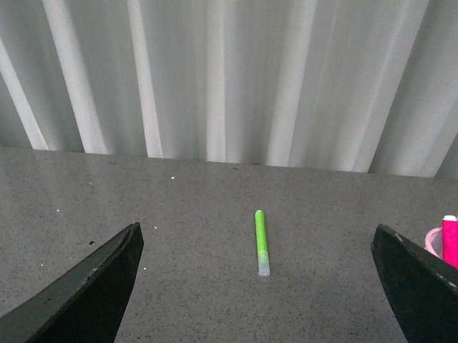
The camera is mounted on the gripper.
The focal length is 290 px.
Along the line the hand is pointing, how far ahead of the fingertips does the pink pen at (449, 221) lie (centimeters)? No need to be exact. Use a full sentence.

Along where the gripper points, the separation between its tips and the pink pen at (449, 221) is 20 cm.

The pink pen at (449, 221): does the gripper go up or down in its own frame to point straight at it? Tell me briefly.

It's down in the gripper's frame.

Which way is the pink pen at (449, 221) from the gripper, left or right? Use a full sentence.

To reach the pink pen at (449, 221), the hand has to go right.

